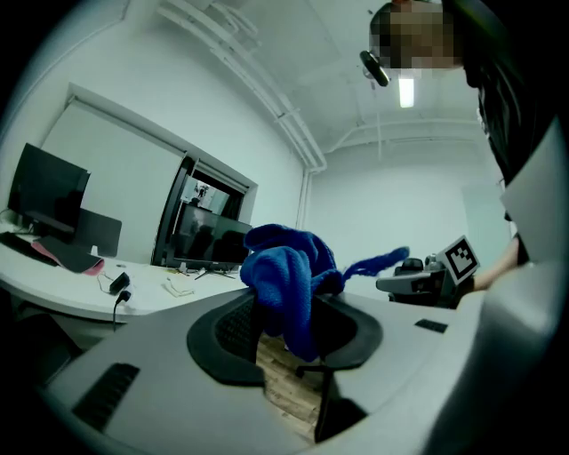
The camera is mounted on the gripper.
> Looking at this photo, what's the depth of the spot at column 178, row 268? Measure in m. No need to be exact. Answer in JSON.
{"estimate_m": 0.82}
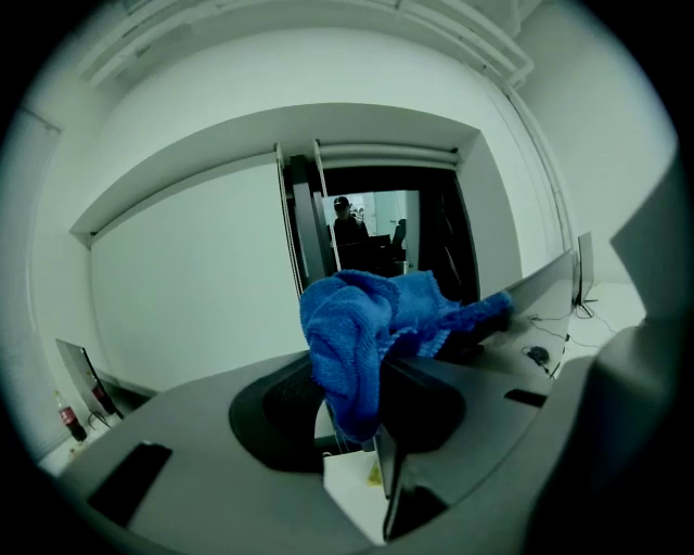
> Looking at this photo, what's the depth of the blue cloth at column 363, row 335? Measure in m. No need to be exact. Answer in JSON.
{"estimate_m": 0.08}
